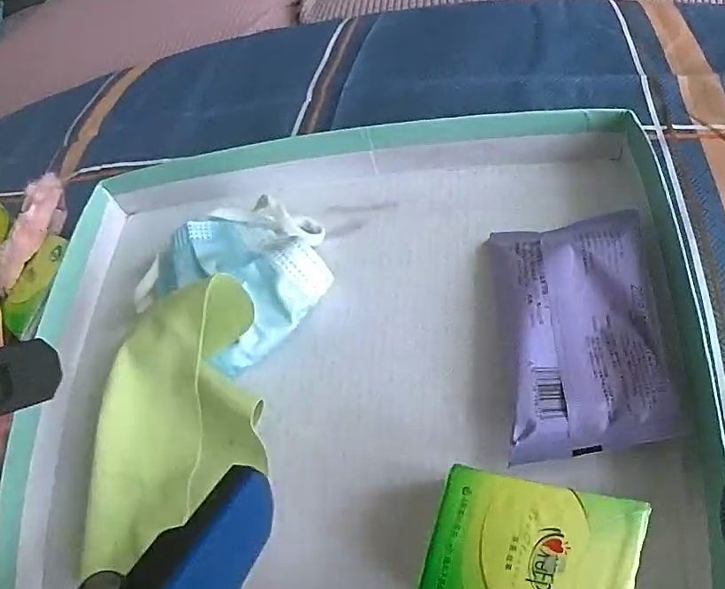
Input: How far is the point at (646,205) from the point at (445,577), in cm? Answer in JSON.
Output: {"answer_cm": 16.4}
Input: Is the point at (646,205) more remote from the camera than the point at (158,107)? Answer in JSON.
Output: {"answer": false}
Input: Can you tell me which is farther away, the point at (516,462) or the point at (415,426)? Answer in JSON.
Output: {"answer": "point at (415,426)"}
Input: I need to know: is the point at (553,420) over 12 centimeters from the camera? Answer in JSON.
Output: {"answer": true}
